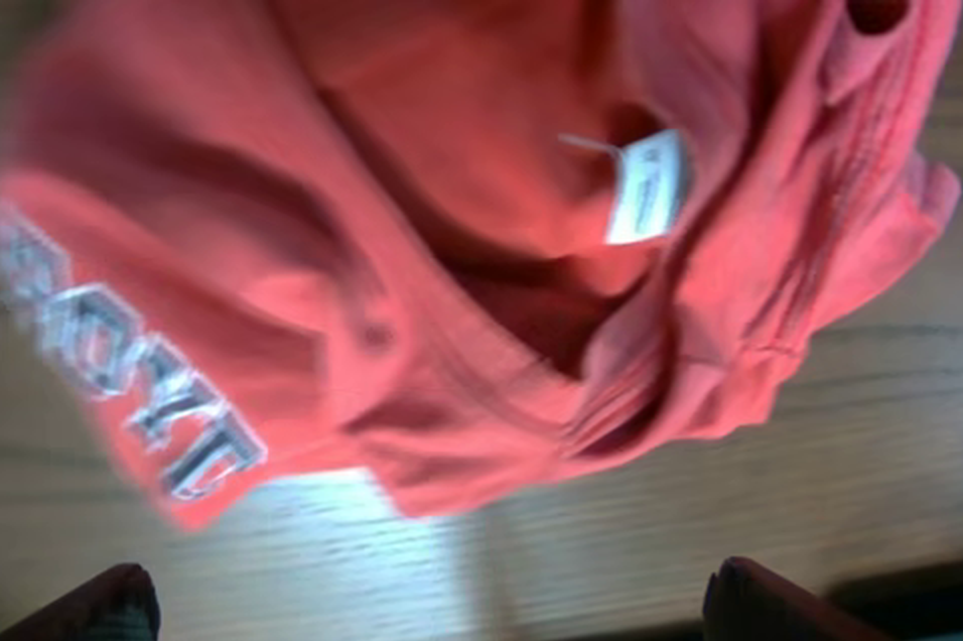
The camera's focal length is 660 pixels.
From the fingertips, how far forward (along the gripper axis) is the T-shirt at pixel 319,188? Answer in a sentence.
The fingertips would draw even with the T-shirt at pixel 319,188 after a forward move of 3.1in.
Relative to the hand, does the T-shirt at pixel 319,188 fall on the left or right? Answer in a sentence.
From the hand's current position, the T-shirt at pixel 319,188 is to the left.
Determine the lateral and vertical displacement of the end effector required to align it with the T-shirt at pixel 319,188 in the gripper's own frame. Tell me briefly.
Go 1.0in left and 1.7in up.
